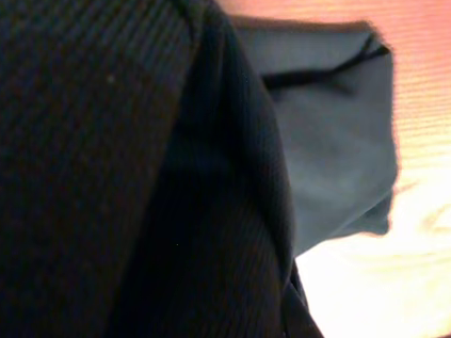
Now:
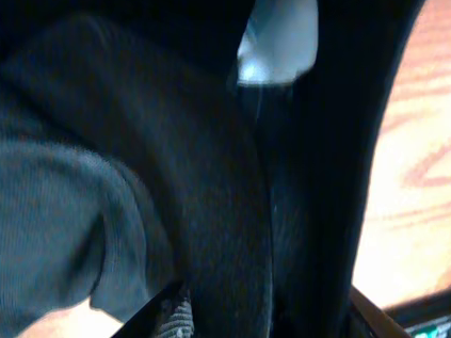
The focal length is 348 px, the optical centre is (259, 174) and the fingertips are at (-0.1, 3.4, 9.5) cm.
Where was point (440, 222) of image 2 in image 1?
[449, 265]
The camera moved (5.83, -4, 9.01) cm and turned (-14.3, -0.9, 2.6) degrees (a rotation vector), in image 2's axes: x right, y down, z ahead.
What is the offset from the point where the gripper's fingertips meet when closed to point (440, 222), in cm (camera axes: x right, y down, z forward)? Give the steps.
Match in image 1: (449, 265)
Lens distortion: small
With the camera's turn undone = (449, 265) rotated by (14.3, 0.9, -2.6) degrees = (452, 168)
Parallax in y = 168 − 222 = -54 px
Pixels from centre = 168 − 174 = -6 px
Depth = (focal length × move down − pixels from centre × move ahead) ÷ parallax = (348 × (-4) − (-6) × 9.01) ÷ (-54) = (-1392 − (-54.06)) ÷ (-54) = -1337.94 ÷ (-54) = 24.8 cm
Right of the camera ≈ 13.1 cm
Down from the camera ≈ 3.4 cm
Offset = (right, down, depth) − fingertips = (13.1, 3.4, 24.8) − (-0.1, 3.4, 9.5) = (13.2, 0.0, 15.3) cm
If I closed now, would that point be between the fingertips? no
